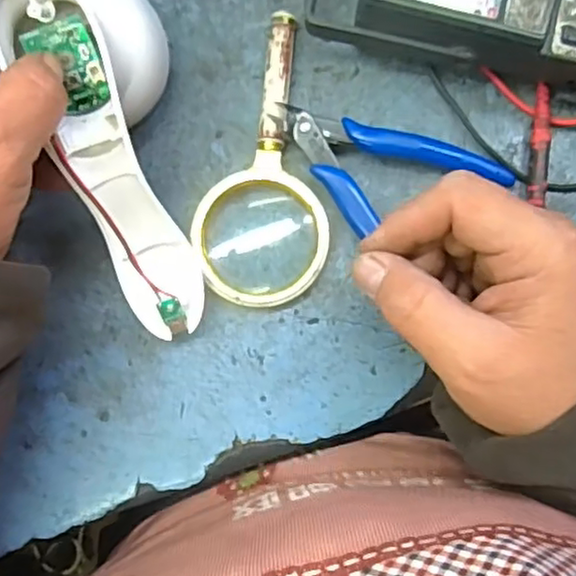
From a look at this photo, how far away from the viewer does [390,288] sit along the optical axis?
26.2 centimetres

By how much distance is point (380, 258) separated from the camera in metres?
0.267

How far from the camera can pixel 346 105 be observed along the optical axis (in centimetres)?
35.3

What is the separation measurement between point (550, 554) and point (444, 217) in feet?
0.411

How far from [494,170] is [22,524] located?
29.7 cm

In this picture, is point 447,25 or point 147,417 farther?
point 147,417

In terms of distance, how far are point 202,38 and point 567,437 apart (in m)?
0.268

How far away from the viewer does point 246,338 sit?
13.43 inches

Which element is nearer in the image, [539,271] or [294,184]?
[539,271]

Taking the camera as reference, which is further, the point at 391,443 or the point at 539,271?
the point at 391,443

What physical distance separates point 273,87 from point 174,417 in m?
0.174

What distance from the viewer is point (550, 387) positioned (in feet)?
0.817

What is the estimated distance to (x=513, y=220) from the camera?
24.2 cm

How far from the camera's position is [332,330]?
340mm

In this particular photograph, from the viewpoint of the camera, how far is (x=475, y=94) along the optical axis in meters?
0.350

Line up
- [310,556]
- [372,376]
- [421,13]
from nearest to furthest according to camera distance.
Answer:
1. [310,556]
2. [421,13]
3. [372,376]

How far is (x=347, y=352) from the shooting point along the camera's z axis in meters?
0.337

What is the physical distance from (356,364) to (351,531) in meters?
0.103

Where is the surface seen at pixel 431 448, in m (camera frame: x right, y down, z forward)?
(0.077, 0.085, 0.349)

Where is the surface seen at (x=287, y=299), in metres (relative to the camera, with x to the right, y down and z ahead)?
(0.000, 0.006, 0.335)

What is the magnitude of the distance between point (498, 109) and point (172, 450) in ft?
0.800

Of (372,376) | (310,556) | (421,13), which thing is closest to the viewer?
(310,556)

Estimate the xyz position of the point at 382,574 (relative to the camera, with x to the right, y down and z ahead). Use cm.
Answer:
(3.2, 9.7, 22.1)
